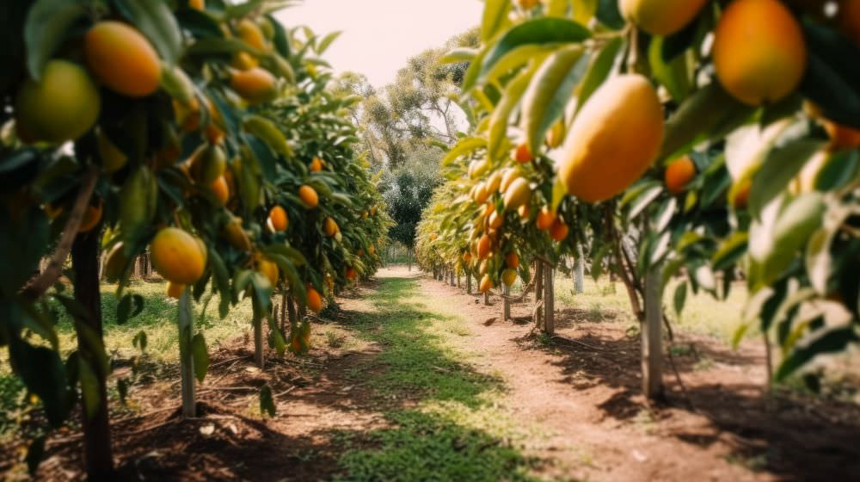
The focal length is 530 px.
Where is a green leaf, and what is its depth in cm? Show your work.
Pixel: (535, 37)
Opposite edges: (488, 52), (584, 27)
Span in the image = sqrt((584 - 488)^2 + (52 - 27)^2) = 99 px
Actual span: about 11.0 cm
Depth = focal length * actual span / span in the image = 530 * 11.0 / 99 = 58.9 cm
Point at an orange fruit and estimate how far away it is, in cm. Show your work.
Pixel: (612, 139)
Opposite edges: (577, 196), (648, 80)
Span in the image = sqrt((648 - 577)^2 + (196 - 80)^2) = 136 px
Actual span: about 13.5 cm
Depth = focal length * actual span / span in the image = 530 * 13.5 / 136 = 52.6 cm
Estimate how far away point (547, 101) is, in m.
0.59
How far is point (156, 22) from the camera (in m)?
0.64
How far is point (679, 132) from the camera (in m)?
0.55
